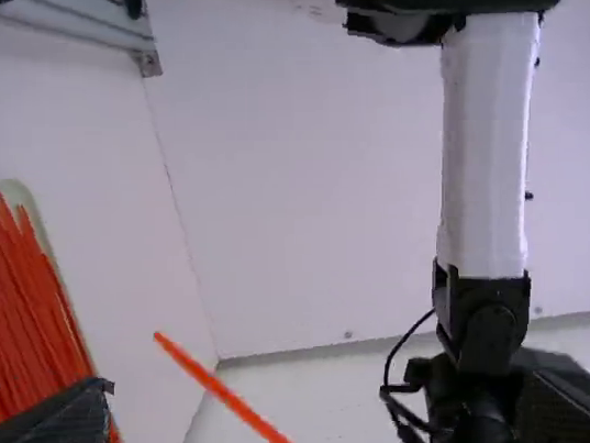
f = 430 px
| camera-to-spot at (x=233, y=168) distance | 855 mm |
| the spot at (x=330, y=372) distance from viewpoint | 894 mm |
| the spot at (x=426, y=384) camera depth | 347 mm |
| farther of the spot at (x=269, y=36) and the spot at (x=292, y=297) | The spot at (x=292, y=297) |
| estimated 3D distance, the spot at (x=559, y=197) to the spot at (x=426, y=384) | 653 mm |
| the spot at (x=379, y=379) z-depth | 844 mm |
